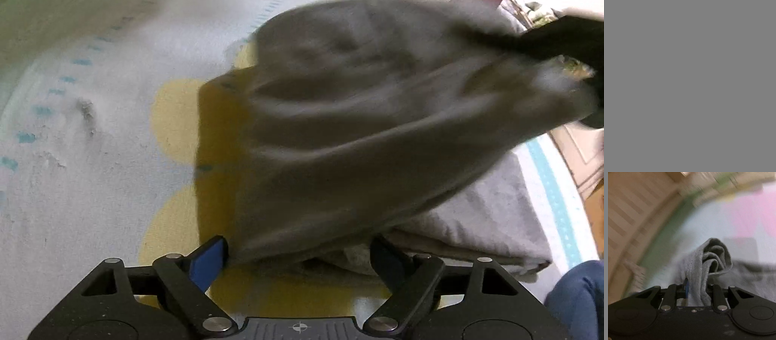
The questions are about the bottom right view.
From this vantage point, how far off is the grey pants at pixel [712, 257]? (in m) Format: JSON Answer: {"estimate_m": 0.16}
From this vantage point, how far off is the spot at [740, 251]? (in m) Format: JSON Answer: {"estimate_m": 0.26}
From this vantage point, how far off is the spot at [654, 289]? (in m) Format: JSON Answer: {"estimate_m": 0.08}
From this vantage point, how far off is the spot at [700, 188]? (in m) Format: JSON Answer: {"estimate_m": 0.52}
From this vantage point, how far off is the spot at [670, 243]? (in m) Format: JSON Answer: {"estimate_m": 0.62}
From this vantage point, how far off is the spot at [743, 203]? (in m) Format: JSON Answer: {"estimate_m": 0.35}
